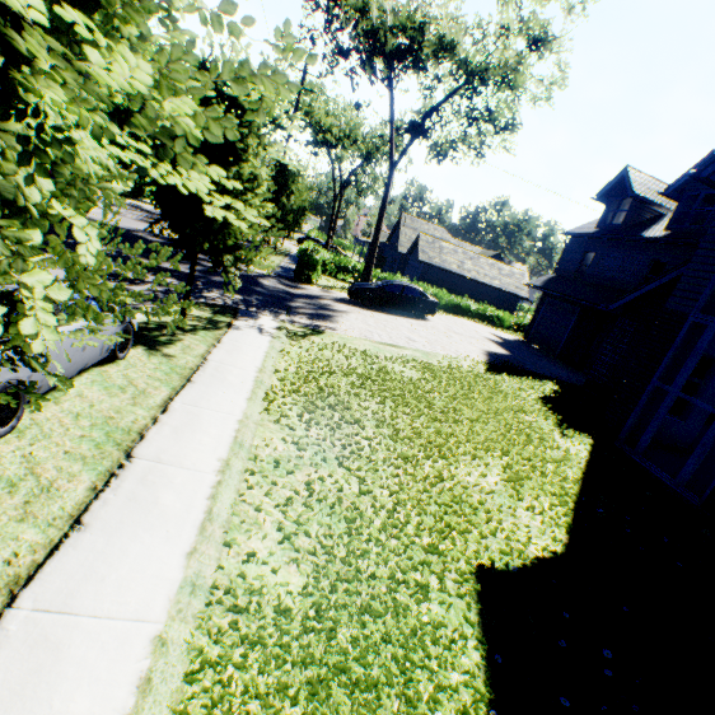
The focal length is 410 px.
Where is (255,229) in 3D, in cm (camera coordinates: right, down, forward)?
(-259, -324, 1063)

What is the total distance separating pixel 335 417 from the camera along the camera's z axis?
8.71 m

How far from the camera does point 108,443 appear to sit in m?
5.53

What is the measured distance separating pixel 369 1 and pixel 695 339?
2612 cm

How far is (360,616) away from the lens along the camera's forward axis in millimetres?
4178

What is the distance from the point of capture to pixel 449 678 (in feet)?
12.4

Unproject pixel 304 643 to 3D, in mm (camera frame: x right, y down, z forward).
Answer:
(-494, 2691, 3732)

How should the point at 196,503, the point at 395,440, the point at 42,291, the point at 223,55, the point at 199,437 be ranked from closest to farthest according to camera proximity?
the point at 42,291, the point at 196,503, the point at 199,437, the point at 395,440, the point at 223,55

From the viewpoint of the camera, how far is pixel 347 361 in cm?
1221

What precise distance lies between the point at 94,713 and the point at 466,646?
10.9 ft

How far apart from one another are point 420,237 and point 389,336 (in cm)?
2395

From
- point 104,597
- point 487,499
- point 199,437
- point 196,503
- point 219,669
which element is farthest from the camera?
point 487,499

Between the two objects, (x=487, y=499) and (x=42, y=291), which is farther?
(x=487, y=499)

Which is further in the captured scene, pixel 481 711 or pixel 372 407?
pixel 372 407

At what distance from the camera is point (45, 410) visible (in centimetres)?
577

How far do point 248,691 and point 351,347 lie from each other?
11112 mm

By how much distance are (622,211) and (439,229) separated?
2969cm

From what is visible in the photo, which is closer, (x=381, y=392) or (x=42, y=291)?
(x=42, y=291)

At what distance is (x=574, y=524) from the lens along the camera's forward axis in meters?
6.62

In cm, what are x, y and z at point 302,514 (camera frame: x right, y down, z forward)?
(-75, 214, 547)

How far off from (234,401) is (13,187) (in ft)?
21.3

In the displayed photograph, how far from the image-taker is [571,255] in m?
24.2

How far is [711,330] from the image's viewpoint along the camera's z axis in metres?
8.67
